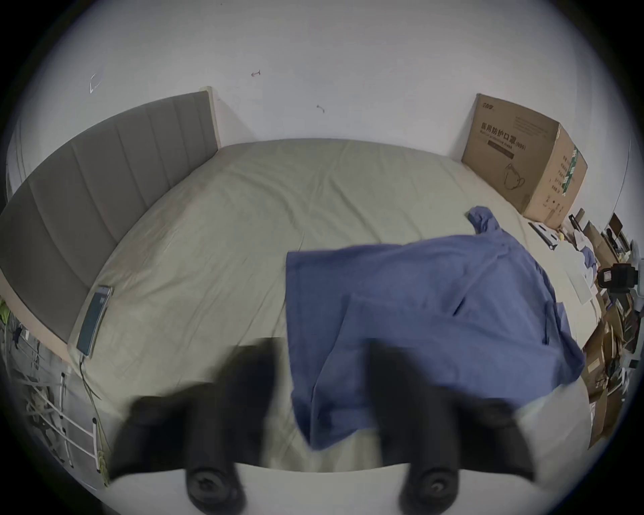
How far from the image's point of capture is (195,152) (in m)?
0.65

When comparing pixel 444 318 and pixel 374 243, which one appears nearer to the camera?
pixel 444 318

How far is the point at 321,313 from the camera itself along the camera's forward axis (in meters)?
0.24

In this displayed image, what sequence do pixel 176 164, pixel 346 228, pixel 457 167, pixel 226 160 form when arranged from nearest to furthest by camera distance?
pixel 346 228 < pixel 176 164 < pixel 226 160 < pixel 457 167

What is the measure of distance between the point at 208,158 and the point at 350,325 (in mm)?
1016

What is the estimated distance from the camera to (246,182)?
0.51 m

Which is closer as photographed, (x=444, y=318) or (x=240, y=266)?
(x=444, y=318)

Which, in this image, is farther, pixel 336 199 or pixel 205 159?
pixel 205 159

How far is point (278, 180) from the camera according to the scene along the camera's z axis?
0.50m

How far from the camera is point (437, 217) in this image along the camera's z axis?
41.1cm

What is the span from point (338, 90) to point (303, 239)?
0.90 metres

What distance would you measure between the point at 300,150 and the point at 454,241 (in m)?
0.67

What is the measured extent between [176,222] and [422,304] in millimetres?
546

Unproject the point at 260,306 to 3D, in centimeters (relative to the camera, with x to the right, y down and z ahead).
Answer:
(-8.5, 6.7, 24.9)

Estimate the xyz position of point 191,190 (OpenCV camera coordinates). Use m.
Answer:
(-0.422, -0.219, 0.498)

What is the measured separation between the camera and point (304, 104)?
2.531ft

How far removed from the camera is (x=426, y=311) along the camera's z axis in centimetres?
23.2

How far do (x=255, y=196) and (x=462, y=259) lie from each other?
48.3 centimetres

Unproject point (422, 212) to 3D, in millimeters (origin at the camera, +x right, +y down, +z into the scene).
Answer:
(247, -114, 420)

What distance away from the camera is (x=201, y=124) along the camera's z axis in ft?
2.10

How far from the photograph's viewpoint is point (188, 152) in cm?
60.3

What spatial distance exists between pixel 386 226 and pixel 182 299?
15.63 inches

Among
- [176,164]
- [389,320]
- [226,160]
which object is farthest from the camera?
[226,160]
